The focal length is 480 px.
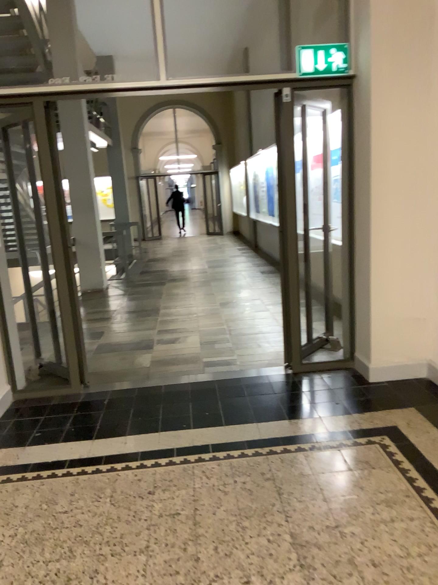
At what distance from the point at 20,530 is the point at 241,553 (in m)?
1.01

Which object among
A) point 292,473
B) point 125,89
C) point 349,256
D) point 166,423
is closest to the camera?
point 292,473

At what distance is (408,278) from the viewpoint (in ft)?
11.3

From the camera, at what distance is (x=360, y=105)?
3201 mm

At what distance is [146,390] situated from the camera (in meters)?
3.62

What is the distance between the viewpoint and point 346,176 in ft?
12.4

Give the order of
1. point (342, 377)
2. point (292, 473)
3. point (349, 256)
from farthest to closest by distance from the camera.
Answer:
point (349, 256) > point (342, 377) > point (292, 473)

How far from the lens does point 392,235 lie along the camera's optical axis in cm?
335

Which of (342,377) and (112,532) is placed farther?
(342,377)

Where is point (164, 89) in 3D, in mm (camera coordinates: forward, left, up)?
(3373, 388, 1403)

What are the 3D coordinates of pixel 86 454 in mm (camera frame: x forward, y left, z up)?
(2750, 757, -930)

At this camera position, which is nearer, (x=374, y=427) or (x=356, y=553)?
(x=356, y=553)

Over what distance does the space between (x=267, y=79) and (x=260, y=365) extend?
217cm

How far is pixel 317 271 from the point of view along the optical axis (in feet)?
13.4

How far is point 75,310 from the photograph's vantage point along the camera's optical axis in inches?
142

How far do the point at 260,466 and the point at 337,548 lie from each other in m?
0.67

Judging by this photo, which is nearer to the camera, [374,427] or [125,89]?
[374,427]

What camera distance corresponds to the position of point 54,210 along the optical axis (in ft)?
11.5

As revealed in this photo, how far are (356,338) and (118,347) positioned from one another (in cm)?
227

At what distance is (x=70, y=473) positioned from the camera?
2604mm

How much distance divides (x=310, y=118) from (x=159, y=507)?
9.95 feet

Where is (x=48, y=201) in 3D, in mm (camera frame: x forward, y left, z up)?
(3510, 1248, 649)

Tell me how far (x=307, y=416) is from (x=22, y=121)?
306cm
